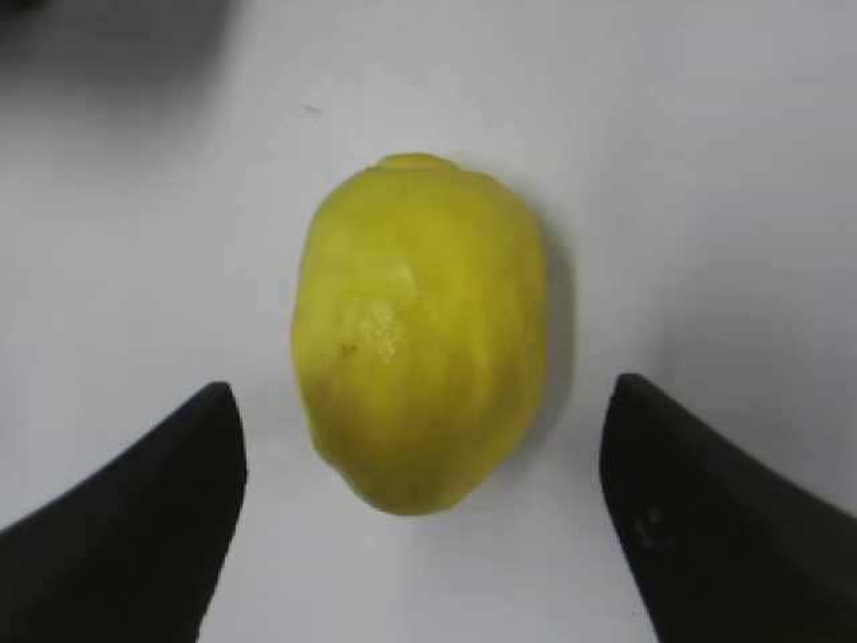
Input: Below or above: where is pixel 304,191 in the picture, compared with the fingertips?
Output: above
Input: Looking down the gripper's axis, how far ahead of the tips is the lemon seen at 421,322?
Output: 2.2 cm
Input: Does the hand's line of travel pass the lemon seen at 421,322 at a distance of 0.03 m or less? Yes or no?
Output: yes
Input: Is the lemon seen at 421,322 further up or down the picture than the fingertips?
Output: up
